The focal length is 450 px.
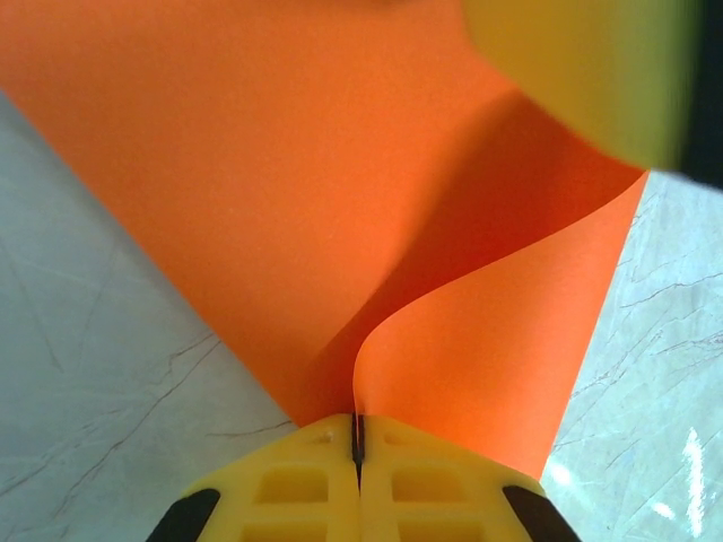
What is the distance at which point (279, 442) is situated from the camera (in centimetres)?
7.6

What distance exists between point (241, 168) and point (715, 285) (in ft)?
0.554

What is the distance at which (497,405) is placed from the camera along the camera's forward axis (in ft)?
0.371

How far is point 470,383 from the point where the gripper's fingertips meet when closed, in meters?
0.031

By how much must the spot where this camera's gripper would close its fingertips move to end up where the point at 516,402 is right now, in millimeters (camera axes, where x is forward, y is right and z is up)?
(24, 42, 1)

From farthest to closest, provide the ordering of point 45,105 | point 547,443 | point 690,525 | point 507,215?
point 690,525
point 547,443
point 507,215
point 45,105

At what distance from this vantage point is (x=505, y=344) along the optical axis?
0.358 ft

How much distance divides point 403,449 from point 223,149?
56mm

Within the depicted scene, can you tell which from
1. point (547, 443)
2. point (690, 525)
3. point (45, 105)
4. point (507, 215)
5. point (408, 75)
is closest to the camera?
point (45, 105)

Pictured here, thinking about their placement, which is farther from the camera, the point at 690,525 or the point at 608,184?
the point at 690,525

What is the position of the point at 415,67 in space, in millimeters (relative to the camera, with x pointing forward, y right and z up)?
(79, 11, 37)

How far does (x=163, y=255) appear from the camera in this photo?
6.7 centimetres

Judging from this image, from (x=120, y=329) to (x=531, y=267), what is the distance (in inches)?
3.49

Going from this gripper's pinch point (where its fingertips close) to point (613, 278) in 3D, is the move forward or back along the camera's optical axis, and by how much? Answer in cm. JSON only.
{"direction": "forward", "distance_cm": 3.2}

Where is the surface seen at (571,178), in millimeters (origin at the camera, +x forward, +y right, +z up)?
(105, 51, 22)

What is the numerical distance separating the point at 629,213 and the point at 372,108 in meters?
0.085

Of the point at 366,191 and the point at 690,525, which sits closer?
the point at 366,191

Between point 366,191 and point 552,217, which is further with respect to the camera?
point 552,217

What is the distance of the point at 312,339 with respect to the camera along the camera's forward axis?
0.083 metres

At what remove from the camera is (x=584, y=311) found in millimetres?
122

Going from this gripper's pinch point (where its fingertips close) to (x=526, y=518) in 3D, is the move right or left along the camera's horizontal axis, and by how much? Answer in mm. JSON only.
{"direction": "right", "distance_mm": 21}

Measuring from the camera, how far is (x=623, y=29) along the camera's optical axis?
0.036 metres

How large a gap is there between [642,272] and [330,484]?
115 millimetres

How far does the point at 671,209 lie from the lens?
0.424 ft

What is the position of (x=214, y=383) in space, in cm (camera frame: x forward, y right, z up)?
(7.7, -2.5, -1.9)

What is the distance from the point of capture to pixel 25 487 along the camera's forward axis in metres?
0.067

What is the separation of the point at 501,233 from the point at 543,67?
5.4 cm
